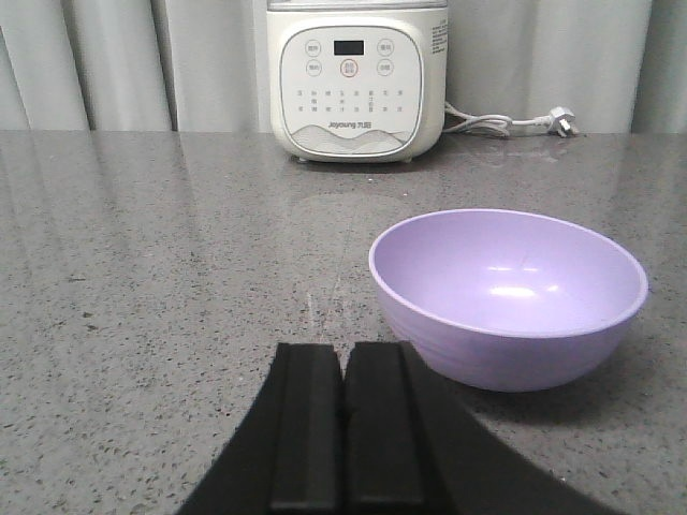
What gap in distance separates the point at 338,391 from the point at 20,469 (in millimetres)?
214

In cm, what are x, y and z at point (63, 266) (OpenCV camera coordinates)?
(-21.5, 2.1, 40.9)

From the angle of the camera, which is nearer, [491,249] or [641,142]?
[491,249]

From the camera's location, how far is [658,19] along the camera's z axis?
67.4cm

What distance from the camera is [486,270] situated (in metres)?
0.331

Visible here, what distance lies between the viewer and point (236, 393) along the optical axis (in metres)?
0.274

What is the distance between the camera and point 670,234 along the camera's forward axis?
0.431m

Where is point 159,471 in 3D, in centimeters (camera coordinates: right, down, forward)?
(-8.0, 10.0, 23.1)

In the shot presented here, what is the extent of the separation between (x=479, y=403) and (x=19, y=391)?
23.7 centimetres

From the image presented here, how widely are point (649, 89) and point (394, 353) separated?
75.2 cm

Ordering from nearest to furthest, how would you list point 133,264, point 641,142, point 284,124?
point 133,264, point 284,124, point 641,142

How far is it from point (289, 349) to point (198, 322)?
24.7 cm

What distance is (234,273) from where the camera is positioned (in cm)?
39.1

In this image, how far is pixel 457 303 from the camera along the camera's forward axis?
0.322 metres

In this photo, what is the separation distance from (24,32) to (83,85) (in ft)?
0.325

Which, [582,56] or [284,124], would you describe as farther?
[582,56]

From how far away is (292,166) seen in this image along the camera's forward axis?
62.3cm

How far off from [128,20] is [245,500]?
2.637 feet

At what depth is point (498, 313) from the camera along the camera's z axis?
315mm

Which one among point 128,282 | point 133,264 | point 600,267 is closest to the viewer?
point 600,267

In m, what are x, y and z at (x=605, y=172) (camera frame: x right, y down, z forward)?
(0.280, -0.073, 0.575)

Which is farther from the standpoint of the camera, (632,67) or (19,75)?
(19,75)

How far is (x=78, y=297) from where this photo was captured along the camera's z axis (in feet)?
1.199
